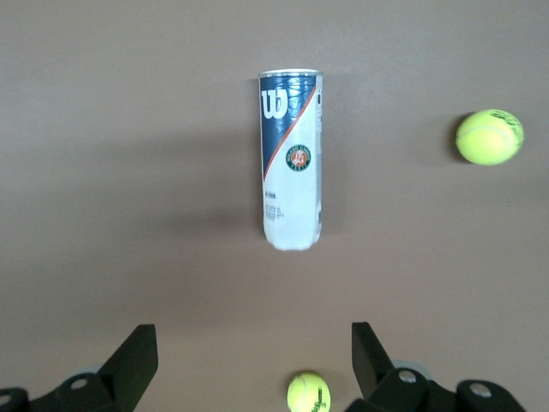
**Is the ball seen at x=491, y=135 left of the robot's gripper in this frame?**
No.

**Which horizontal direction in the frame leads the can seen at x=290, y=92 to the ball seen at x=491, y=135?**
Right.

